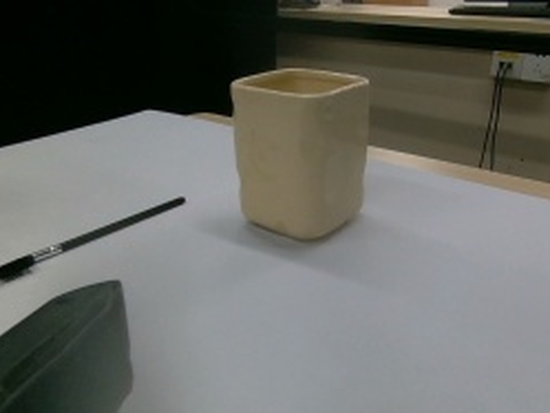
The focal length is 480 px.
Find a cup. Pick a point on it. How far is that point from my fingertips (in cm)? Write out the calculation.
Where the fingertips would meet: at (357, 291), depth ≈ 11.2 cm
Cup: at (299, 107), depth ≈ 30.5 cm
Ahead = object depth - fingertip depth = 30.5 - 11.2 = 19.3 cm
Right of the fingertips ≈ -2.2 cm
Down from the fingertips ≈ -10.6 cm
Total distance = √(ahead² + right² + down²) = √(19.3² + (-2.2)² + (-10.6)²) = 22.1 cm
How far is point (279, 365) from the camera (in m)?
0.25
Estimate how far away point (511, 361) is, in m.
0.25
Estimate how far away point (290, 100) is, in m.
0.31
